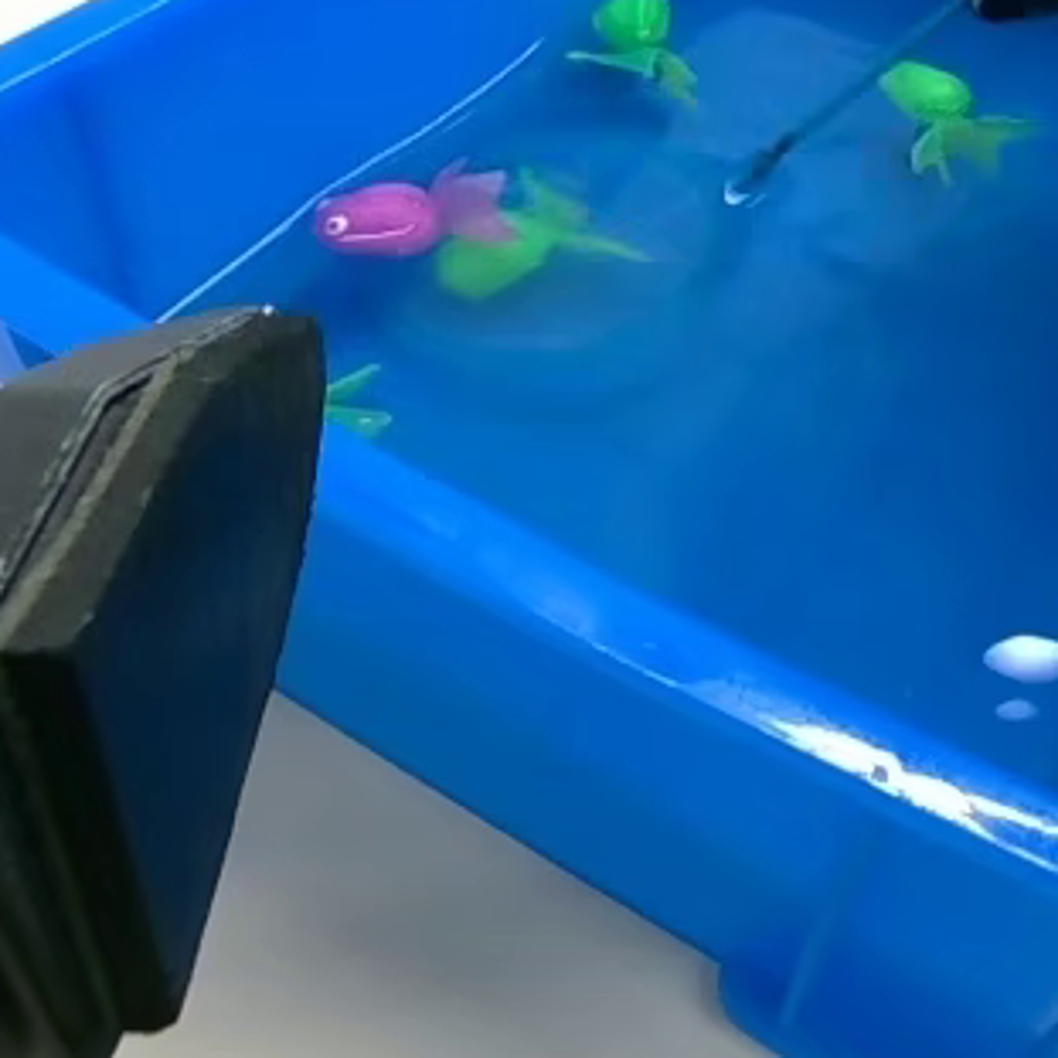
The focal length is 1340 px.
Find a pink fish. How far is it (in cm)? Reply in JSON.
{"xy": [392, 219], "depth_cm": 25.4}
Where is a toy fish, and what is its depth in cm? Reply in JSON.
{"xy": [474, 270], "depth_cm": 25.6}
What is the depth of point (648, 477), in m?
0.226
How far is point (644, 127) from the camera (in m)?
0.295
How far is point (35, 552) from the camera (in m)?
0.062
